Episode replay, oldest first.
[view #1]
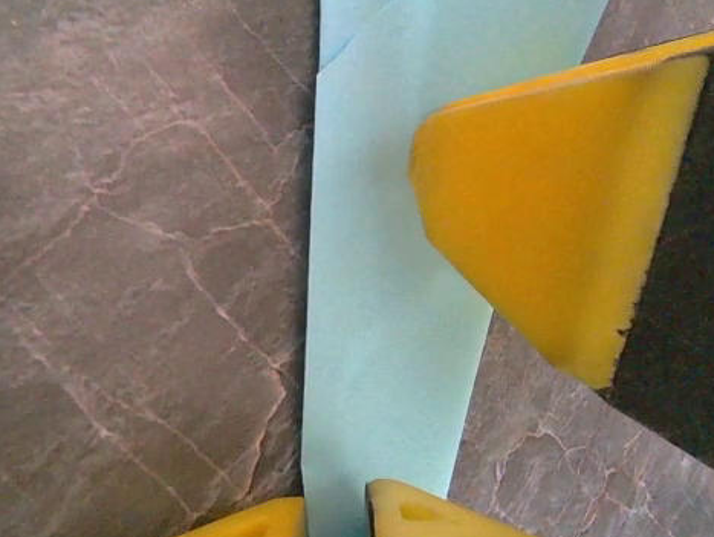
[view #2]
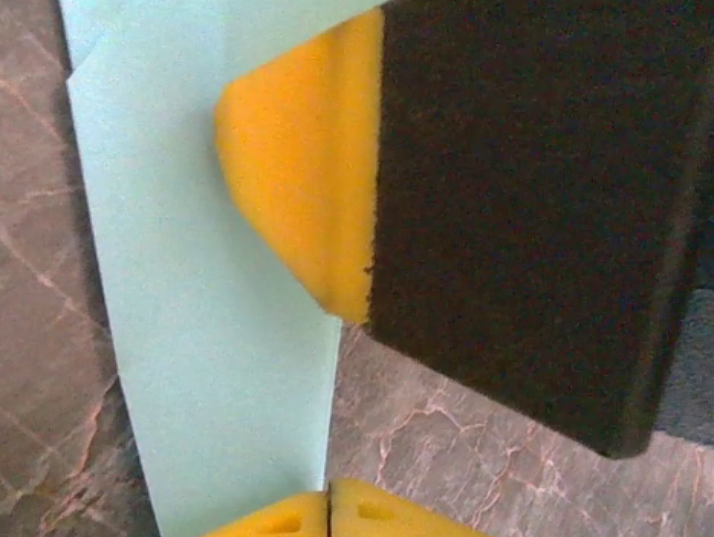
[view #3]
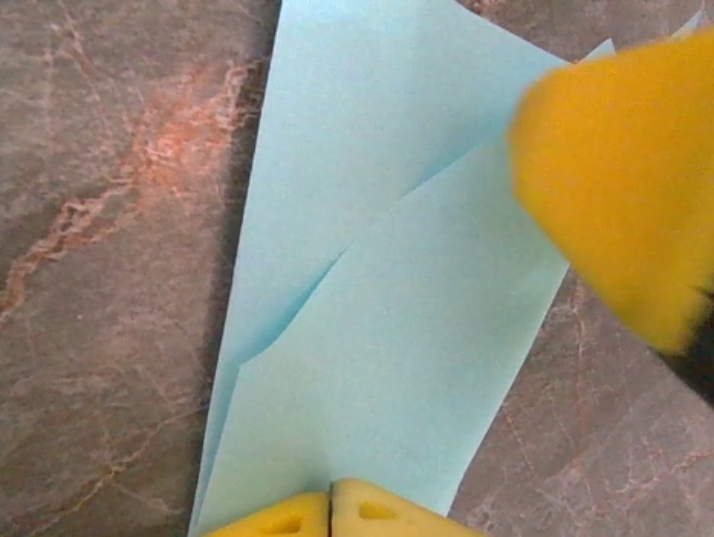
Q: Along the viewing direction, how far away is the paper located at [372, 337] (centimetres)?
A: 9.5
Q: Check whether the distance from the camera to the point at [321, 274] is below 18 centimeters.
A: yes
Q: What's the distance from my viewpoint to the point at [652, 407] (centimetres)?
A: 14.2
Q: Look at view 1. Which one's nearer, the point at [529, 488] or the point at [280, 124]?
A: point at [280, 124]
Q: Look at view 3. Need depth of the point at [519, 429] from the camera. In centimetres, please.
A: 11.7
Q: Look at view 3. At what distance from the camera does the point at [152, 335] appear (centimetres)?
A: 7.7
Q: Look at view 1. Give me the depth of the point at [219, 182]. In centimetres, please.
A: 8.3
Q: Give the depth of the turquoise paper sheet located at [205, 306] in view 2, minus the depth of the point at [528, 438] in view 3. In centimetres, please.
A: -2.6
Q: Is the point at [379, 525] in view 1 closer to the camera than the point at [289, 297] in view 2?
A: yes
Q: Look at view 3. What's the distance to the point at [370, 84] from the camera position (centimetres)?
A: 9.3
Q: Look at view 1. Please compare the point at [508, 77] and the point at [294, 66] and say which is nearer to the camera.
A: point at [294, 66]
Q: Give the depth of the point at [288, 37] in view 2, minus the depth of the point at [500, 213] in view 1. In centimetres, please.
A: 2.9
